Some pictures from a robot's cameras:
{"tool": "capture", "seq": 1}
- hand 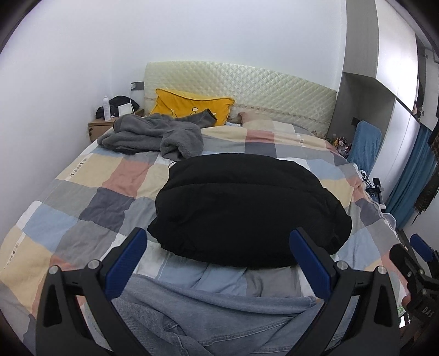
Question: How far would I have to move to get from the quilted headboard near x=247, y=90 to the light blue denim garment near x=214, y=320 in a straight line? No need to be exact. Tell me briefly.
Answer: Best guess: 1420 mm.

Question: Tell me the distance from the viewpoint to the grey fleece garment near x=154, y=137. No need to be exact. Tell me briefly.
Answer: Close to 809 mm.

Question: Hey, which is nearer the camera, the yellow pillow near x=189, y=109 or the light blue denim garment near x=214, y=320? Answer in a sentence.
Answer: It's the light blue denim garment.

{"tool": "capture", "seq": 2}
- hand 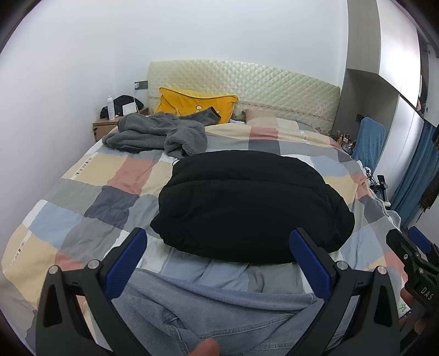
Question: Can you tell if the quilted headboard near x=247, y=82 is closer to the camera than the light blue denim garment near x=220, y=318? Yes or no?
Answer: no

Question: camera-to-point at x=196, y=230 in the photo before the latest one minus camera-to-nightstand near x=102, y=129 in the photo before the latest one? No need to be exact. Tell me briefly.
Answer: Roughly -814 mm.

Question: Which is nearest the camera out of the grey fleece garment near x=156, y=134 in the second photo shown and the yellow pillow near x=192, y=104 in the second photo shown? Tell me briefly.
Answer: Closer: the grey fleece garment

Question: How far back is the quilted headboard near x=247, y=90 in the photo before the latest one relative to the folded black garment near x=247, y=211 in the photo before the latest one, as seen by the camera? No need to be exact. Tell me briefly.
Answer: by 888 mm

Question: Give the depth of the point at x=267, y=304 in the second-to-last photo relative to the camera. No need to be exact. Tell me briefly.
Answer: Roughly 265 mm from the viewpoint.

